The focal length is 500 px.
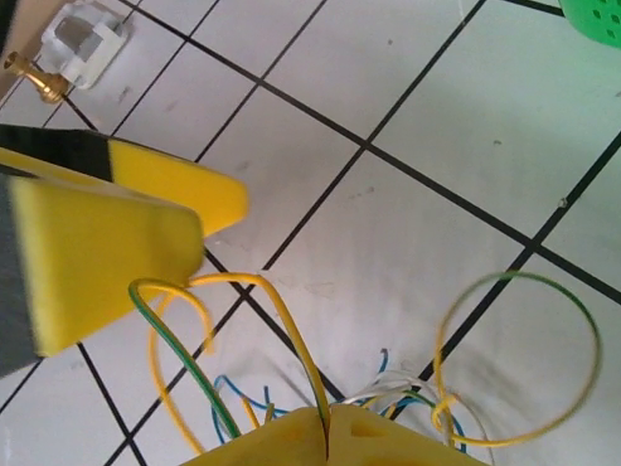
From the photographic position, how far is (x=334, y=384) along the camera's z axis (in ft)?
0.711

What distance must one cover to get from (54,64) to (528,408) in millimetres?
463

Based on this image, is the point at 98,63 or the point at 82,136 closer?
the point at 82,136

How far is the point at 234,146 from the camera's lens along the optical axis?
308 millimetres

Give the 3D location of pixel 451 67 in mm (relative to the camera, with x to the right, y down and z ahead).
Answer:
(71, -83, 251)

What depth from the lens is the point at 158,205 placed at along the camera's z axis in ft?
0.354

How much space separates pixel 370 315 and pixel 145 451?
0.140m

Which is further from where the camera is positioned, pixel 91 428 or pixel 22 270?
pixel 91 428

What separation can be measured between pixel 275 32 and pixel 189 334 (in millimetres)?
202

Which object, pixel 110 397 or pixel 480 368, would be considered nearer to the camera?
pixel 480 368

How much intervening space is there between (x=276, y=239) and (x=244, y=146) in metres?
0.071

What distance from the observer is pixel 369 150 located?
256mm

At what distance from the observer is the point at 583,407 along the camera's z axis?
0.168m

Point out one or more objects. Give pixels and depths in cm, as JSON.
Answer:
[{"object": "brass fitting", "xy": [48, 85], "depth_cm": 43.6}]

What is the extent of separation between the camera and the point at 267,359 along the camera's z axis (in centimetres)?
23.9

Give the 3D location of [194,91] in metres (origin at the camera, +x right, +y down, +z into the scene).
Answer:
(-0.081, -0.098, 0.350)

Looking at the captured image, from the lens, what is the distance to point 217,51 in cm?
35.5

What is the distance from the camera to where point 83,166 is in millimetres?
197
